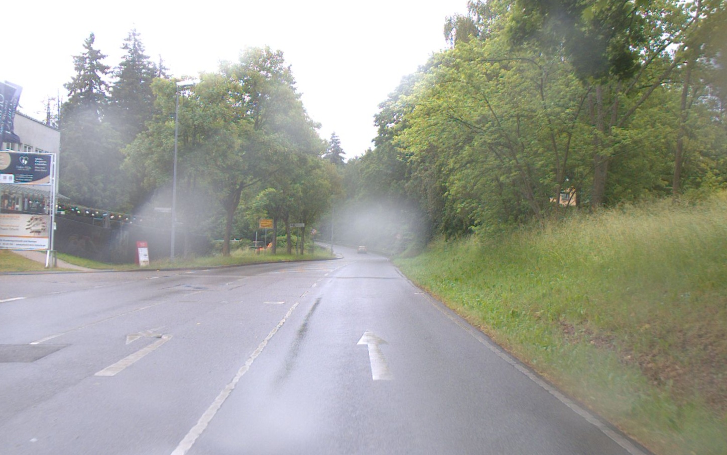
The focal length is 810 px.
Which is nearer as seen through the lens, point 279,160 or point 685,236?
point 685,236

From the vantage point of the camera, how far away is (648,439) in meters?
6.19

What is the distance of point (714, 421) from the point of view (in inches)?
276

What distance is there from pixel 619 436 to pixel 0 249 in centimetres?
3501

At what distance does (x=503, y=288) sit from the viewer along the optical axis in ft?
73.6

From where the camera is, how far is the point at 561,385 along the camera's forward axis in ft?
27.6

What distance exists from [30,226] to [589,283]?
27199 millimetres

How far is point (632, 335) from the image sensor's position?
41.8ft

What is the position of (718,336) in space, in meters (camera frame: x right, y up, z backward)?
(4.85, -1.42, -11.04)

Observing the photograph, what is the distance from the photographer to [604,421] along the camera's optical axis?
6.78 metres

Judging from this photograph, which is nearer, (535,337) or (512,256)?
(535,337)

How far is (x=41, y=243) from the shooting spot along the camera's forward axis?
36389 millimetres

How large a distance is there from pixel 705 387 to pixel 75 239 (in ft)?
127

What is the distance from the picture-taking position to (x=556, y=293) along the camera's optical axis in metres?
18.3

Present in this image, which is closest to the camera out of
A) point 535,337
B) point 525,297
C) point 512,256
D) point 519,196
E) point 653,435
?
point 653,435

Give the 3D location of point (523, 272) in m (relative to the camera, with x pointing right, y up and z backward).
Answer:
(4.82, -1.29, -24.39)

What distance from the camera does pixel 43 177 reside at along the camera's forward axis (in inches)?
1437

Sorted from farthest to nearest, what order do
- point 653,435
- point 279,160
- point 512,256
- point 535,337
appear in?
point 279,160
point 512,256
point 535,337
point 653,435

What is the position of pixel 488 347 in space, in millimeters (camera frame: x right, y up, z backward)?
(1768, -1611, -11460)

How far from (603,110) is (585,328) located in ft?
65.1

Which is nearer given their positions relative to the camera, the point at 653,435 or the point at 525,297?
the point at 653,435

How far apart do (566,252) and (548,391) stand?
13.8 metres

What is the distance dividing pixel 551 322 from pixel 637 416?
23.5ft
